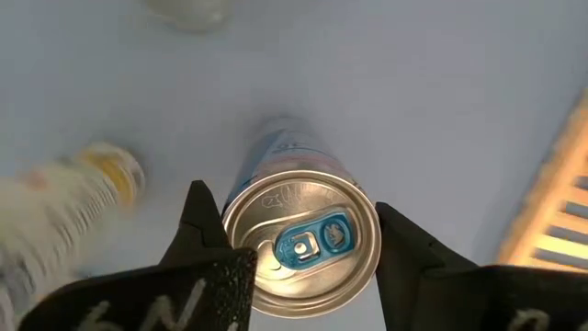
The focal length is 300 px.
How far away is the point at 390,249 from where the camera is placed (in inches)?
3.68

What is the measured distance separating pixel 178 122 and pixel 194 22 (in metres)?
0.069

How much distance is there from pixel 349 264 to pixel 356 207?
0.066ft

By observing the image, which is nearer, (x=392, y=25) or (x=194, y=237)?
(x=194, y=237)

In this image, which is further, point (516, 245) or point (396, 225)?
point (516, 245)

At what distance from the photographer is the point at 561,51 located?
9.49 inches

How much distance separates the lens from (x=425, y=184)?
0.843ft

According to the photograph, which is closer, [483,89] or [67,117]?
[67,117]

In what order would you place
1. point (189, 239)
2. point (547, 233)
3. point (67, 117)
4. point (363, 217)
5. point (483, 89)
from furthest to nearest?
point (547, 233) > point (483, 89) > point (67, 117) > point (363, 217) > point (189, 239)

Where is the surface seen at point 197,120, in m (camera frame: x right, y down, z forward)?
(-0.071, -0.033, 0.216)

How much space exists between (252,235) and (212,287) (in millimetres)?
36

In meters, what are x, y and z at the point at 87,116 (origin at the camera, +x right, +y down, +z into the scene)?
(-0.144, -0.035, 0.205)

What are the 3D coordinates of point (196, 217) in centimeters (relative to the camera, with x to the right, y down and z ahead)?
(-2.8, 1.4, 8.3)

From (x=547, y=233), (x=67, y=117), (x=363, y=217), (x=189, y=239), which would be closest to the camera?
(x=189, y=239)

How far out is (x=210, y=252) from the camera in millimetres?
68

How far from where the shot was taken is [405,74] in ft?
0.750

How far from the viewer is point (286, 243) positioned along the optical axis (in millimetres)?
98

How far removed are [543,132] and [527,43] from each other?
0.080 m

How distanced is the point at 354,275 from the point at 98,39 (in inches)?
8.39

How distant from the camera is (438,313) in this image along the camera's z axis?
6.5 centimetres

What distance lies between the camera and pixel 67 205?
0.139m

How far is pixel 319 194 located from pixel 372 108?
0.155 metres

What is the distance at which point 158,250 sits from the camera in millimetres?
237
